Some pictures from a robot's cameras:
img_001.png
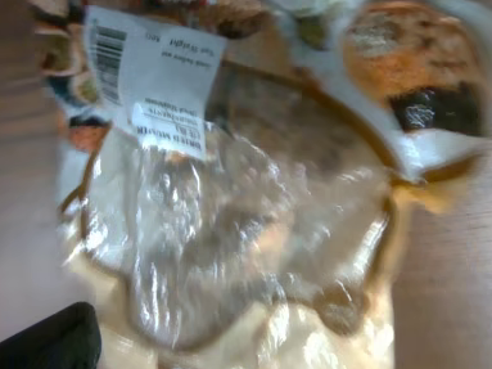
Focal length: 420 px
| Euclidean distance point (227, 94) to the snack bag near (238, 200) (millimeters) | 36 |
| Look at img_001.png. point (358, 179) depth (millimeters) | 122 |
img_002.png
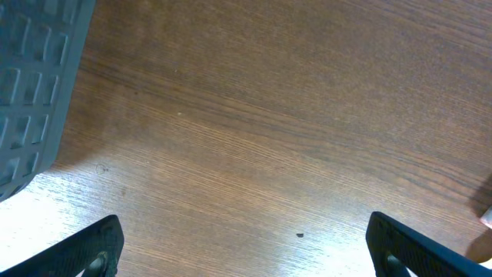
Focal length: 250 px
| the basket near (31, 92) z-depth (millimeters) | 202 |
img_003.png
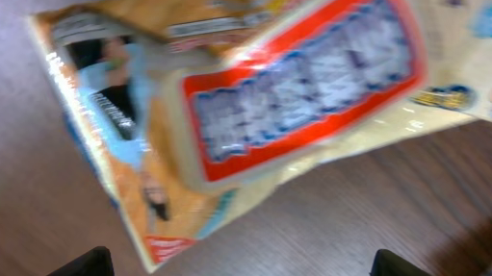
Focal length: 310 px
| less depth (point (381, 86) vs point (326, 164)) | point (381, 86) |
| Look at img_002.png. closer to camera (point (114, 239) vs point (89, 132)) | point (114, 239) |
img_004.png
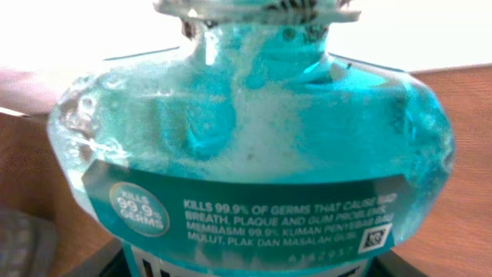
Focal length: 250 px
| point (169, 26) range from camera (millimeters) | 226 |
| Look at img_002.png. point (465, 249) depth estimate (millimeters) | 301 |
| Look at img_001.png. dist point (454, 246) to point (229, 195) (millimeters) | 96 |
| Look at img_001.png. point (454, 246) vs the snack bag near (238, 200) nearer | snack bag near (238, 200) |
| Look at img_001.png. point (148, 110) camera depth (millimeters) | 133 |
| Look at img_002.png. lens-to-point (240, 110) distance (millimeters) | 278 |
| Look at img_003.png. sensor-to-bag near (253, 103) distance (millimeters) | 123 |
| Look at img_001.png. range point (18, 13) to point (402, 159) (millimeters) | 144 |
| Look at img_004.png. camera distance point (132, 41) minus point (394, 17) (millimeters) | 82 |
